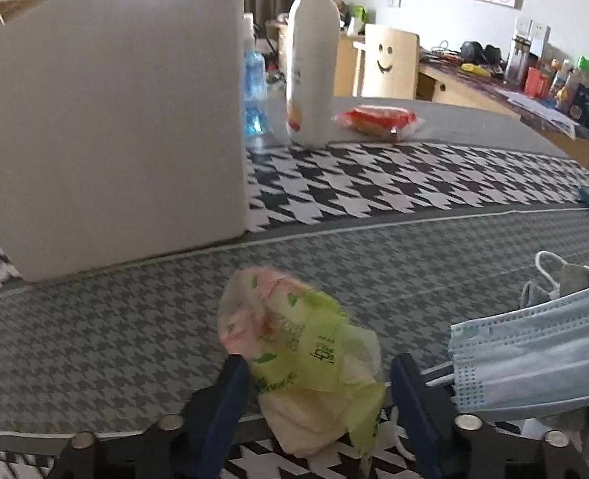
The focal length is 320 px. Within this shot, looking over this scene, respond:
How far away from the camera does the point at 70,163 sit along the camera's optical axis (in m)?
0.13

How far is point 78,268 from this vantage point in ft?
0.55

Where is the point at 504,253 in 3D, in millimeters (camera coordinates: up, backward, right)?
(-6, -194, 151)

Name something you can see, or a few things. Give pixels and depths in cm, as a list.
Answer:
- red snack packet (379,119): 31.6 cm
- white pump bottle (311,57): 24.2 cm
- white foam box (104,140): 12.7 cm
- blue face mask (555,358): 8.6 cm
- blue bottle (254,93): 29.2 cm

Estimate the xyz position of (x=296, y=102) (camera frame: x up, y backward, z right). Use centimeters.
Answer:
(12.7, -27.7, 0.0)

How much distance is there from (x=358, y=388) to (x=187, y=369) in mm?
80

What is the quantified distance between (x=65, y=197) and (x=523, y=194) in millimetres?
374

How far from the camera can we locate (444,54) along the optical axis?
1.11 metres

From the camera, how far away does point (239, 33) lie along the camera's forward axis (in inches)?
4.59

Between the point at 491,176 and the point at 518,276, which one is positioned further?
the point at 491,176

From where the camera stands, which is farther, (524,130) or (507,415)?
(524,130)

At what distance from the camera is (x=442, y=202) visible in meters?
0.24

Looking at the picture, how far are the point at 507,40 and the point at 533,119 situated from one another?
83.7 cm

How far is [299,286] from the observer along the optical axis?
0.12 meters

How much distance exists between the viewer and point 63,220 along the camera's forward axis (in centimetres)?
14.5

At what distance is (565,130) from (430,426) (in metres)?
0.89

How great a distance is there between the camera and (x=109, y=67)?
10.6 centimetres

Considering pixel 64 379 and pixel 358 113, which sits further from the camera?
pixel 358 113
